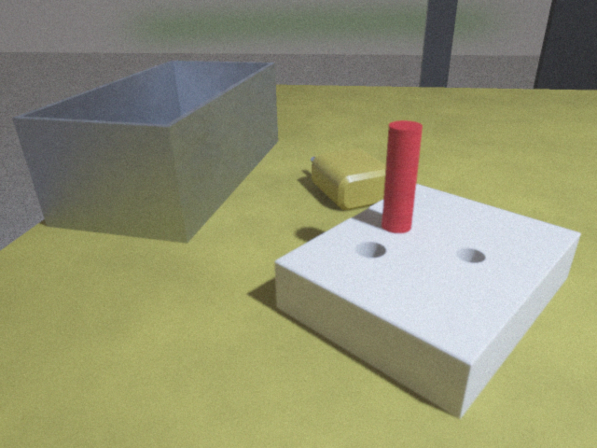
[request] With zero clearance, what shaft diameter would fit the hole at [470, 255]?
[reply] 1.1 centimetres
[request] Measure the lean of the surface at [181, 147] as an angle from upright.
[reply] 0 degrees
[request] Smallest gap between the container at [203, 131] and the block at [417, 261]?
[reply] 7.2 centimetres
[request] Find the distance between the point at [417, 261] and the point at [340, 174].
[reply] 9.7 centimetres
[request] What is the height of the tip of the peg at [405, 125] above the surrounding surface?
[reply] 4.6 centimetres
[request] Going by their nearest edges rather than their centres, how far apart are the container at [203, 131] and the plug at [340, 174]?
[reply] 4.2 centimetres
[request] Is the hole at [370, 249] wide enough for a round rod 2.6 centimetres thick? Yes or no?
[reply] no
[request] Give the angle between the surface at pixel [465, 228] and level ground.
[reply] 0 degrees
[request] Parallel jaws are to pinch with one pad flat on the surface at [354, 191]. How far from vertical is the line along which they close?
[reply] 90 degrees
